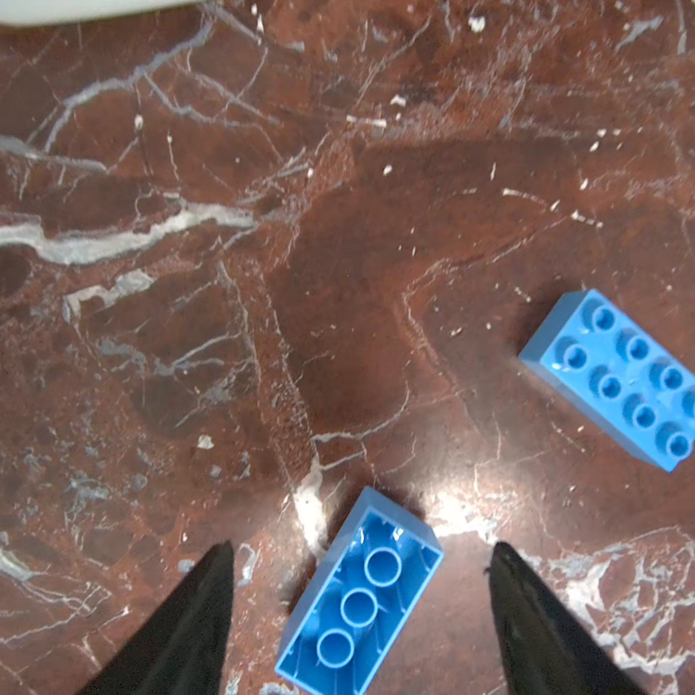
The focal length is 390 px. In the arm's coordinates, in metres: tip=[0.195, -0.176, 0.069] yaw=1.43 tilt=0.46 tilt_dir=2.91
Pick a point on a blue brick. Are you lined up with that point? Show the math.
Blue brick: at (591, 353)
Where the gripper would land: (349, 478)
Offset right in the picture ≈ 0.087 m
Offset up in the picture ≈ 0.048 m
Picture right, in the arm's axes = (cos(yaw), sin(yaw)) = (cos(1.43), sin(1.43)) = (0.140, 0.990)
Picture up, in the arm's axes = (-sin(yaw), cos(yaw)) = (-0.990, 0.140)
Move = offset right × picture right + offset up × picture up = 0.087 × (0.140, 0.990) + 0.048 × (-0.990, 0.140) = (-0.035, 0.093) m
Target = tip + move = (0.195, -0.176) + (-0.035, 0.093) = (0.160, -0.083) m
Distance to move = √((-0.035)² + 0.093²) = 0.099 m
Lined up (within 0.02 m)? 0.099 ≥ 0.02, so no
